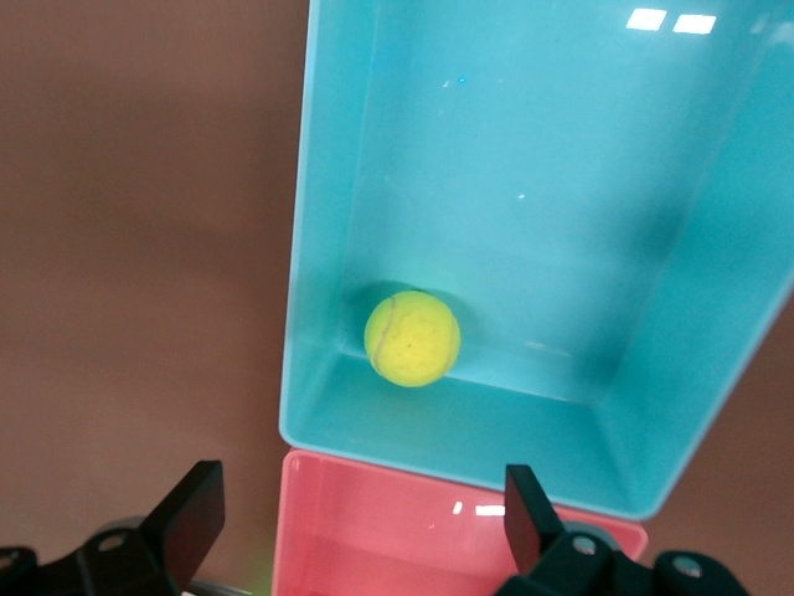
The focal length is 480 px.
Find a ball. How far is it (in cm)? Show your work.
Location: (413, 339)
Edges: (390, 296), (433, 381)
Size in pixels = √((433 − 390)² + (381 − 296)²) = 95 px
Real size ≈ 6.4 cm
Distance = focal length × real size ÷ size in pixels = 480 × 6.4 ÷ 95 = 32.3 cm
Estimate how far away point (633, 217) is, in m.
0.311
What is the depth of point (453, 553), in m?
0.471
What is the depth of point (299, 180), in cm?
22.9
